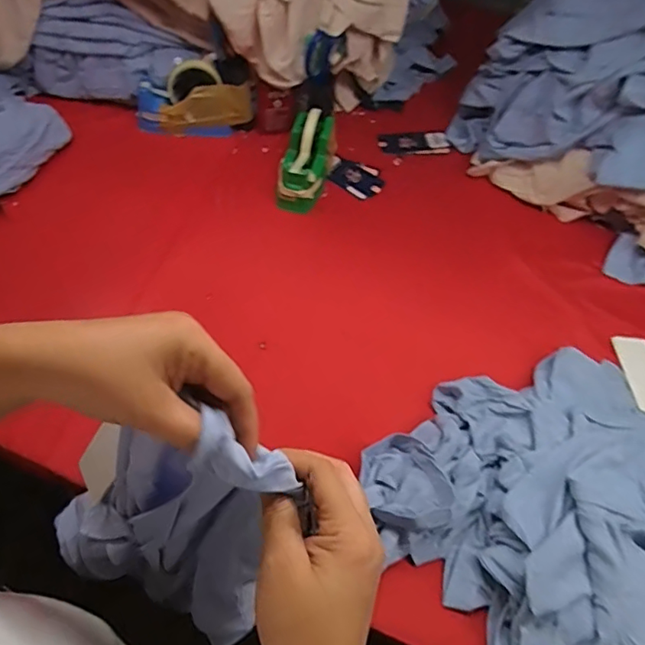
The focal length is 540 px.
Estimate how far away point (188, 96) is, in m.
0.863
